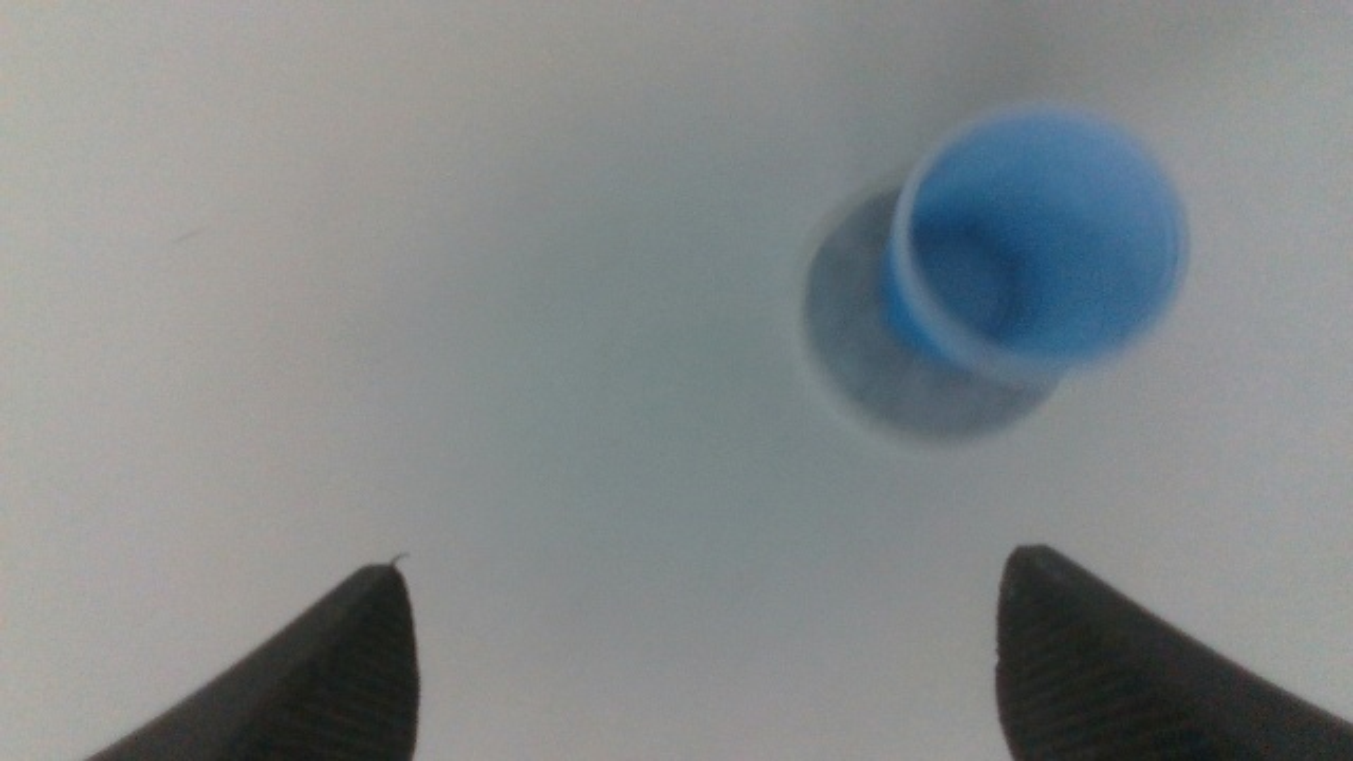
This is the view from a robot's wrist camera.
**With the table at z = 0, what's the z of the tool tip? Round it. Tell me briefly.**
To bring its tips level with the table, the hand must descend 19 cm.

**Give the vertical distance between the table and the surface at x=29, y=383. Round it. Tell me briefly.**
The surface at x=29, y=383 is 0 cm above the table.

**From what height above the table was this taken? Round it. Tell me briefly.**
The lens's height over the table is 31 cm.

